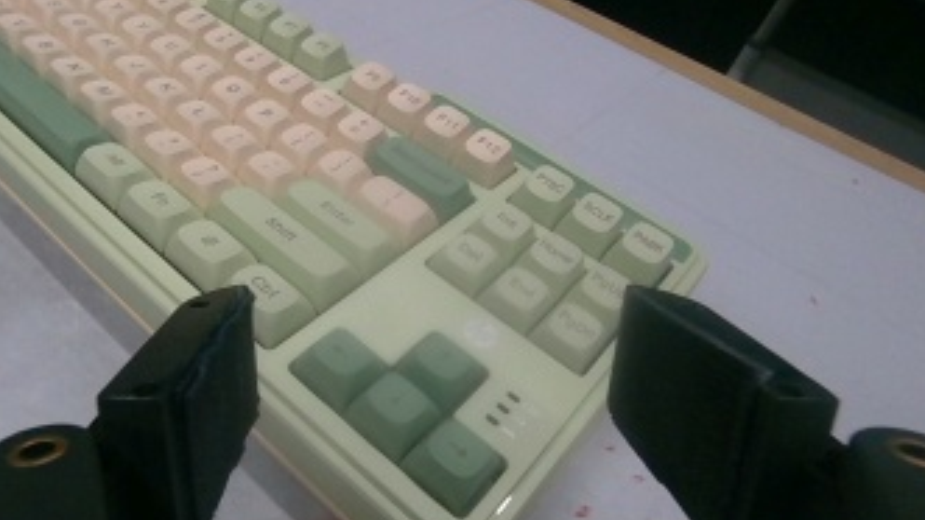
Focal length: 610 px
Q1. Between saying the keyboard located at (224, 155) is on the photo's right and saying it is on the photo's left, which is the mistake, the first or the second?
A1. The first.

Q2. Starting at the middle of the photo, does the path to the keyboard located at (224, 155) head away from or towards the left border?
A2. Towards.

